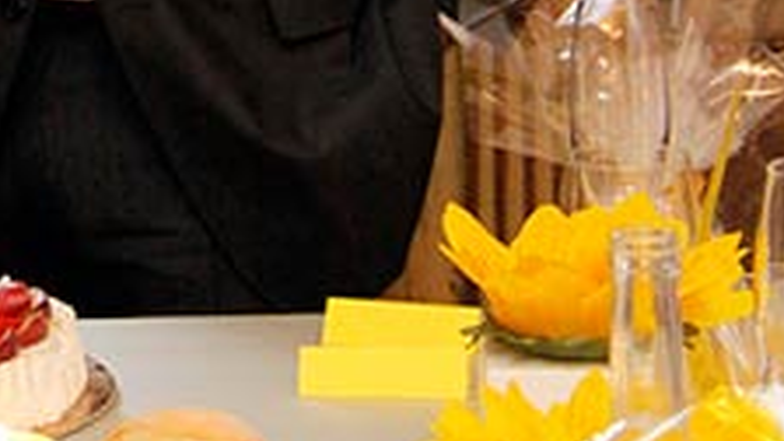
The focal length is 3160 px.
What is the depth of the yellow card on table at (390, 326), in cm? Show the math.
Opposite edges: (321, 324), (479, 324)
True size ≈ 9.6 cm
Size in the image = 479 − 321 = 158 px
Depth = focal length × true size / size in the image = 3160 × 9.6 / 158 = 192.0 cm
